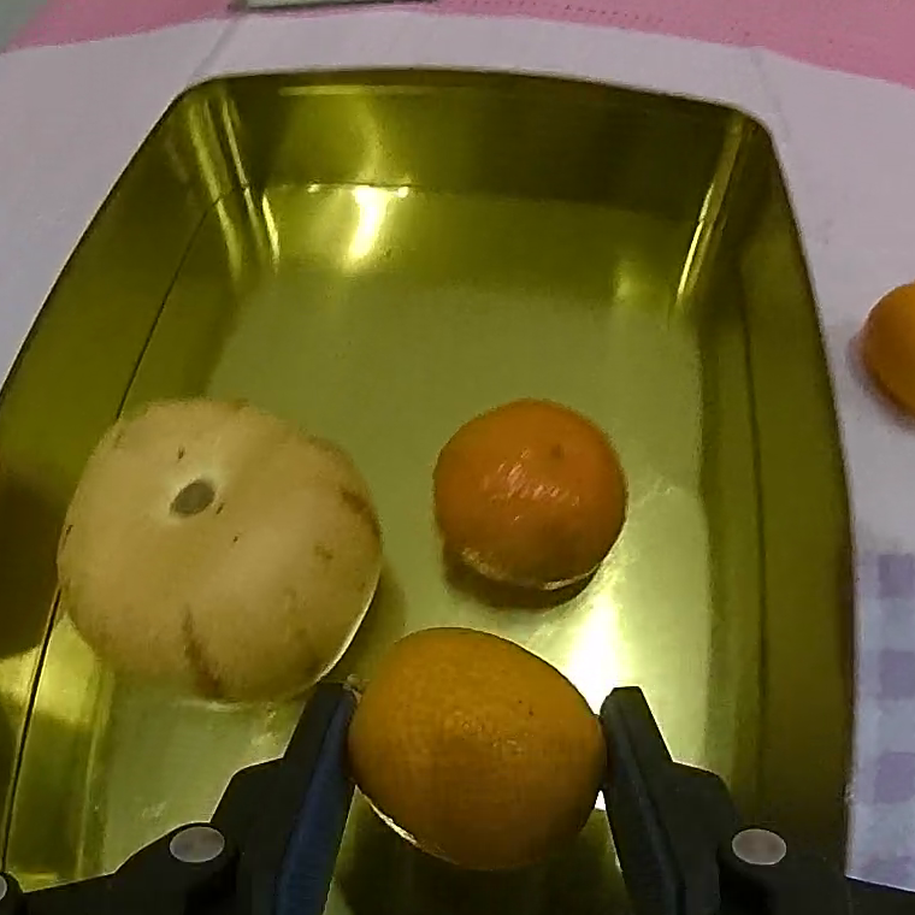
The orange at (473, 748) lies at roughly 9.6cm from the camera.
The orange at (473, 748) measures 3.7cm across.
